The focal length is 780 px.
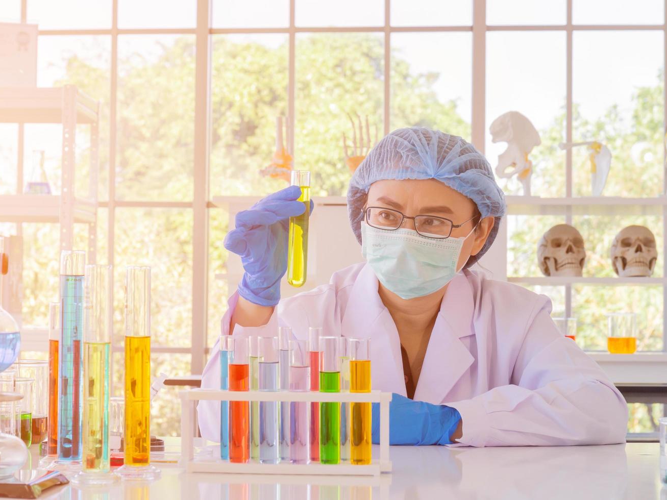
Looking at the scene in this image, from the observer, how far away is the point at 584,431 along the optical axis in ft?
4.57

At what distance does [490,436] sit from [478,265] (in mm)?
935

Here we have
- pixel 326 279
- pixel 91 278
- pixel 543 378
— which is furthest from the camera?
pixel 326 279

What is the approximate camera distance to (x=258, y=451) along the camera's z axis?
1073 mm

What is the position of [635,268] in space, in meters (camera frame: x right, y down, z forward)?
(1.20, 0.07, 3.09)

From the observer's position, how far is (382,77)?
12.2 feet

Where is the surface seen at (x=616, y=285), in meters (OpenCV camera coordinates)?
(1.28, 0.16, 3.53)

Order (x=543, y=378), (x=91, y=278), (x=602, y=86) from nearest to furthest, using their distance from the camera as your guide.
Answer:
(x=91, y=278) → (x=543, y=378) → (x=602, y=86)

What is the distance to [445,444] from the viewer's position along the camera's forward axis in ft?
4.45

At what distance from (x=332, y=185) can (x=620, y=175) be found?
1.35 metres

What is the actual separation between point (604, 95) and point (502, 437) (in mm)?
2662

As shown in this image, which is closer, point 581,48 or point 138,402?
point 138,402

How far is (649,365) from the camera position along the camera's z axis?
301cm

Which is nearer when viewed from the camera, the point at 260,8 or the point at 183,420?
the point at 183,420

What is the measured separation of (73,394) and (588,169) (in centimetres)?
307

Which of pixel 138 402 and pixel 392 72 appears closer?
pixel 138 402

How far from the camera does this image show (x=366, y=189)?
184cm

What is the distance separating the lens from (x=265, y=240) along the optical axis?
1.43 m

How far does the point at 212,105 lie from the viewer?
3.77m

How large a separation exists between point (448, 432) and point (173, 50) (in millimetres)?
2885

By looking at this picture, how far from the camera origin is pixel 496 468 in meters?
1.15

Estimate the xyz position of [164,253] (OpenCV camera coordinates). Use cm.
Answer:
(-82, 2, 376)

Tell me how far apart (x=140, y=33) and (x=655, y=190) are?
8.40ft
